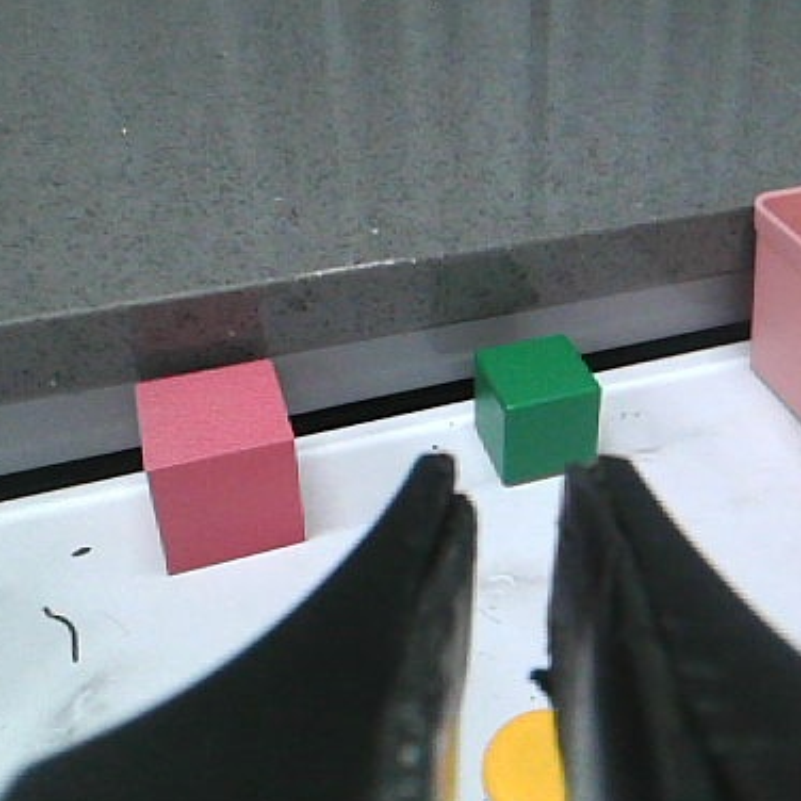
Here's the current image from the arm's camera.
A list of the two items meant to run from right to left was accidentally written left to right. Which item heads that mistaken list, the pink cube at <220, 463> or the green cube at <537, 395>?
The pink cube
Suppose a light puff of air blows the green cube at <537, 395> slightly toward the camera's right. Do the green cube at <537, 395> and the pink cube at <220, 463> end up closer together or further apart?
Further apart
